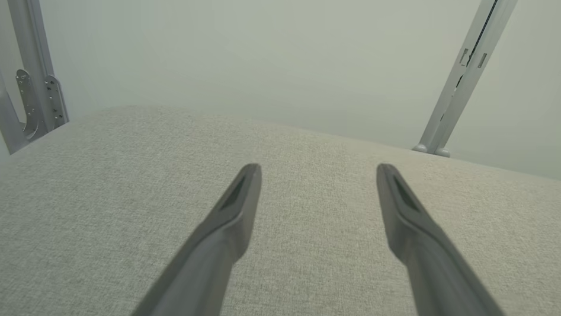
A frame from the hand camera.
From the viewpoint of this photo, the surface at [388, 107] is 28.2in away.
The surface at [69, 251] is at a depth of 8.8in.
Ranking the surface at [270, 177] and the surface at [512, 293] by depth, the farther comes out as the surface at [270, 177].
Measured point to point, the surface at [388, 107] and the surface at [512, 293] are 22.0in apart.
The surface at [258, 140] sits 15.4in from the camera.
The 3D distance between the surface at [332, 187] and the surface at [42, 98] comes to 34.5in.
